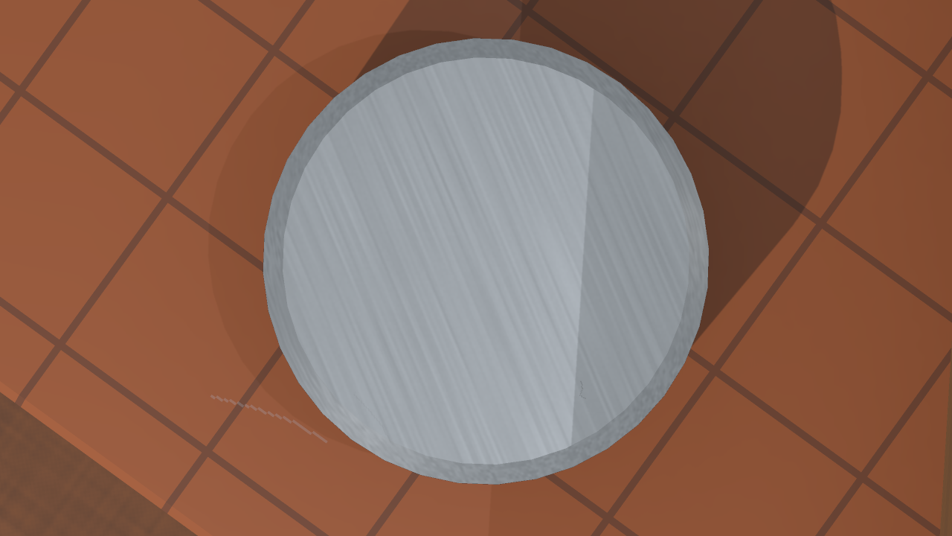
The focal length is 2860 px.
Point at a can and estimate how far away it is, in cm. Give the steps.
Pixel: (486, 261)
Opposite edges: (439, 479), (532, 44)
Size in pixels = sqrt((532 - 439)^2 + (479 - 44)^2) = 445 px
Actual size ≈ 8.4 cm
Distance = focal length * actual size / size in pixels = 2860 * 8.4 / 445 = 54.0 cm
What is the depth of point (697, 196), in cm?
54.4
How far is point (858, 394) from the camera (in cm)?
57.5
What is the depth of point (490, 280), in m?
0.540
